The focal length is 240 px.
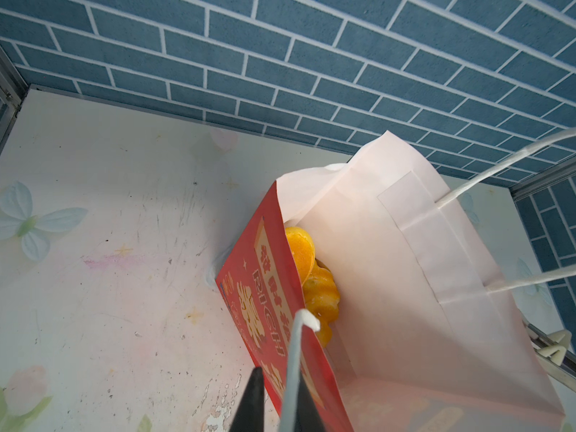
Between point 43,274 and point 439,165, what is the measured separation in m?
0.811

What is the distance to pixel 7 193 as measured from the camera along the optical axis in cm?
32.3

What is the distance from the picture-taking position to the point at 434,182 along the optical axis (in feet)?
0.589

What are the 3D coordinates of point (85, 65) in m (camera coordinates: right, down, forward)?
(-0.321, -0.221, 0.384)

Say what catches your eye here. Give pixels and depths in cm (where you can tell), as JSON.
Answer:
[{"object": "smooth orange bun", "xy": [301, 251]}, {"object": "ridged bun", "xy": [322, 295], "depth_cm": 29.6}]

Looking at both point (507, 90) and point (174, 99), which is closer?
point (174, 99)

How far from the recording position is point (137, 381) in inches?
11.21

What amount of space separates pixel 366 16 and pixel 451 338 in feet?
1.227

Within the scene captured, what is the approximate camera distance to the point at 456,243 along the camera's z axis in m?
0.177

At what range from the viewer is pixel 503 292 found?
6.53 inches

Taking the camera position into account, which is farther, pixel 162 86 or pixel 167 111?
pixel 167 111

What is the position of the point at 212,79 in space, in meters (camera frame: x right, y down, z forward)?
(-0.127, -0.210, 0.415)

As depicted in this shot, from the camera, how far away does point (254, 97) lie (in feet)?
1.460

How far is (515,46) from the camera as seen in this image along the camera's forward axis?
0.406 meters

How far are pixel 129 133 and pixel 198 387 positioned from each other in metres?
0.400

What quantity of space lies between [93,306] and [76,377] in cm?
7.9

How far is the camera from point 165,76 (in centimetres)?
40.6

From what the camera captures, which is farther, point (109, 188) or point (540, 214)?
point (540, 214)
